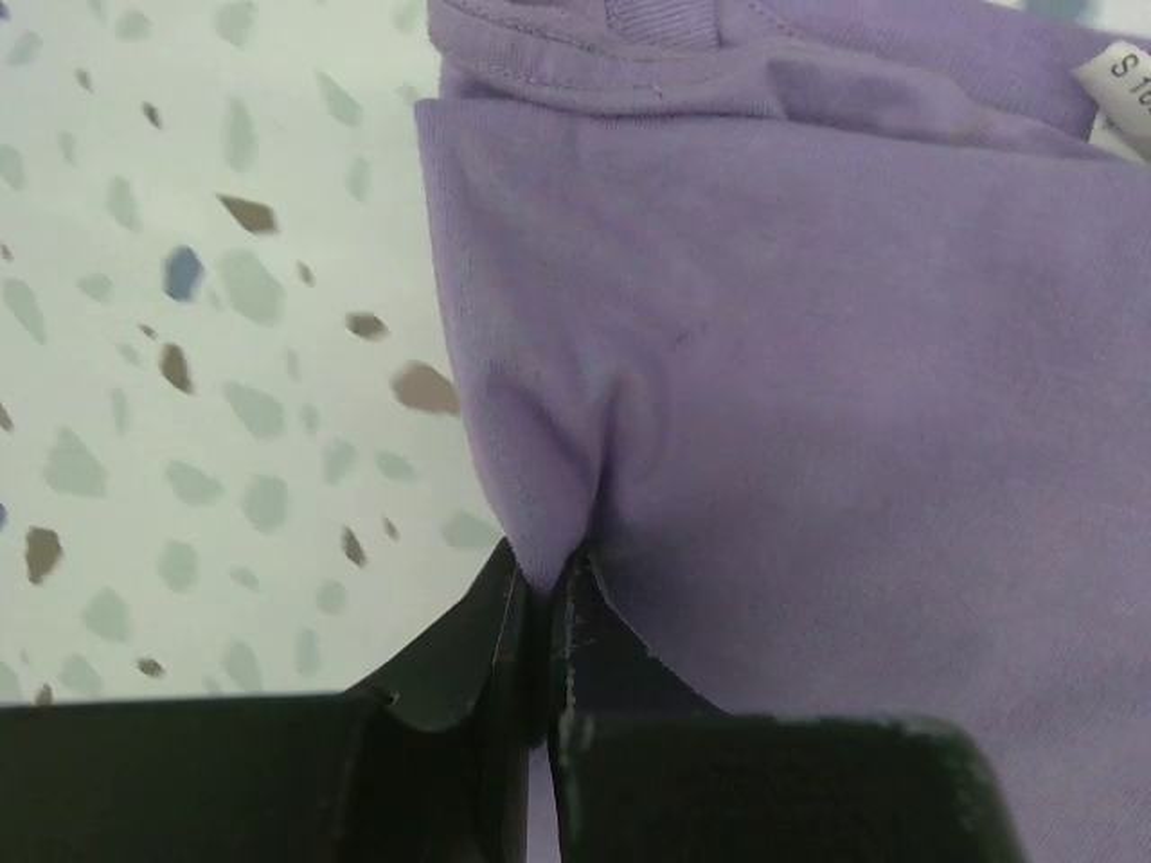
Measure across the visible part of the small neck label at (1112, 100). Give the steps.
Real size ~ 1.6 cm
Edge pixels: (1112, 45), (1112, 151)
Size in the image = 151 - 45 = 106 px
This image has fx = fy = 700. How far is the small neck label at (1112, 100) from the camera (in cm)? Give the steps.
Distance = focal length * real size / size in the image = 700 * 1.6 / 106 = 10.6 cm
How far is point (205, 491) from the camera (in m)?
0.20
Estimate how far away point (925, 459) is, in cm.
12.6
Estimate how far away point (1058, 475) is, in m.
0.12
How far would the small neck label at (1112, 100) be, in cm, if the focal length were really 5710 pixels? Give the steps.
Distance = focal length * real size / size in the image = 5710 * 1.6 / 106 = 86.2 cm
